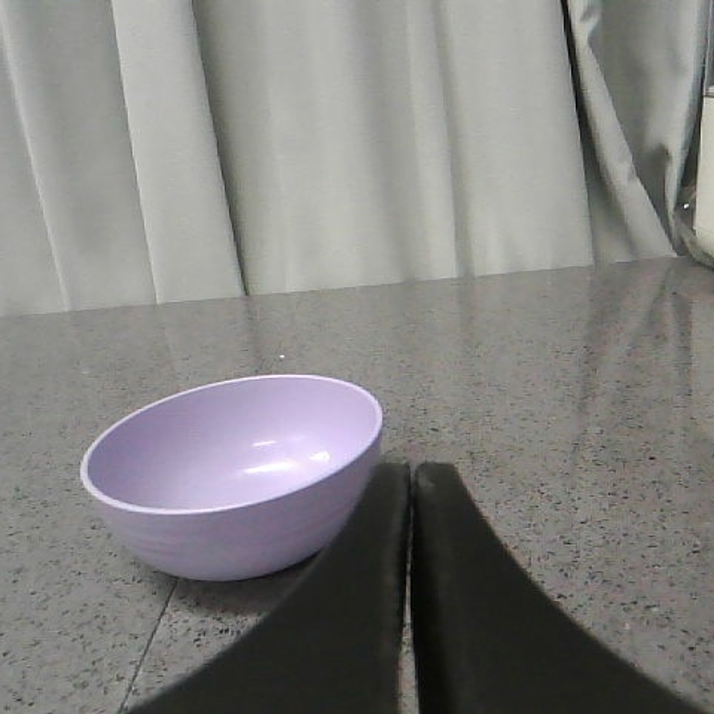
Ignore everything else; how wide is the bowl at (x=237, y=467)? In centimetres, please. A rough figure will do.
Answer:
11 cm
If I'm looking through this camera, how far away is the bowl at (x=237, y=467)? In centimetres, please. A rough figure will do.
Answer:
39 cm
